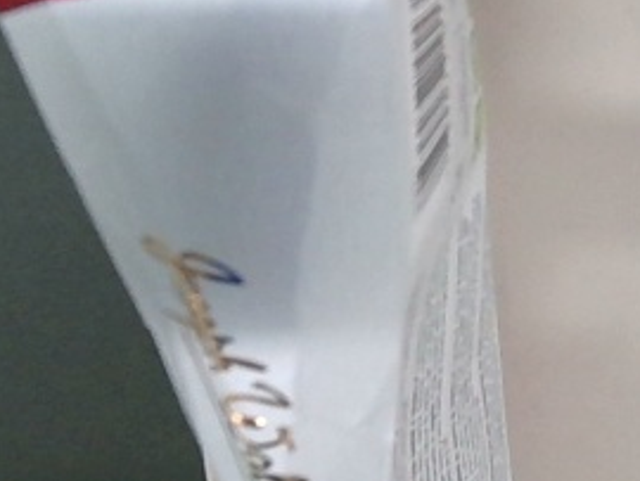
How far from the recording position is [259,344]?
0.318ft

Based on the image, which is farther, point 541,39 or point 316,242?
point 541,39

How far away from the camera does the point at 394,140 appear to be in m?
0.095

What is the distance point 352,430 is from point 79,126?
0.137 feet

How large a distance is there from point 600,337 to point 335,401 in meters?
0.150

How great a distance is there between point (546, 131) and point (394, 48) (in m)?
0.138

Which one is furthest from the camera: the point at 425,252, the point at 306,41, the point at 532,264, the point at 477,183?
the point at 532,264

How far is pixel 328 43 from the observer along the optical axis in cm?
8.9

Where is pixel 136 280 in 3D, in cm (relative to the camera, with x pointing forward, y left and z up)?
(9.7, 1.8, -0.4)

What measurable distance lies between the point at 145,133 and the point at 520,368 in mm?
163

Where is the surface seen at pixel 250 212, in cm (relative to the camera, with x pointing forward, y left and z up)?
(9.4, 0.7, 0.3)

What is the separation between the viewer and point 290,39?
8.9cm

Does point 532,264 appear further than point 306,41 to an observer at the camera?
Yes

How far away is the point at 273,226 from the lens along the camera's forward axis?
0.309 feet

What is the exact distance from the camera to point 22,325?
0.757 feet

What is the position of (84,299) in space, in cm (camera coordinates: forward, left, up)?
(22.9, 5.5, -1.4)

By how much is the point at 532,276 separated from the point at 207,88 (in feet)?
0.507

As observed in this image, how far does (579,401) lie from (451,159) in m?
0.114

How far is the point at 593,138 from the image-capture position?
0.221 m

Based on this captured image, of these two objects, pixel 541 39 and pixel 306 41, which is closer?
pixel 306 41

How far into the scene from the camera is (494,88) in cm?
22.0

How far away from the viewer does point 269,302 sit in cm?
9.6

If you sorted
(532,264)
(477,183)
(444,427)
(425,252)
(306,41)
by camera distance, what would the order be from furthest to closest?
1. (532,264)
2. (477,183)
3. (444,427)
4. (425,252)
5. (306,41)
